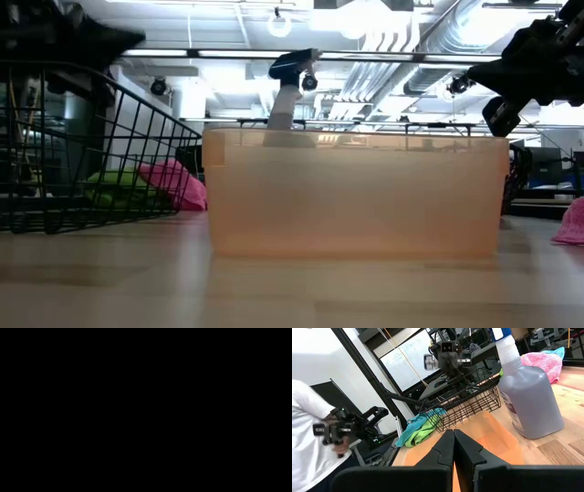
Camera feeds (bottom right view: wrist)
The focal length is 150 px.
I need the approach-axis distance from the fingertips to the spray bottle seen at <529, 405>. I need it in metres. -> 0.171 m
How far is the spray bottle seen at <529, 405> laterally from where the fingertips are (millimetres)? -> Right by 157 mm
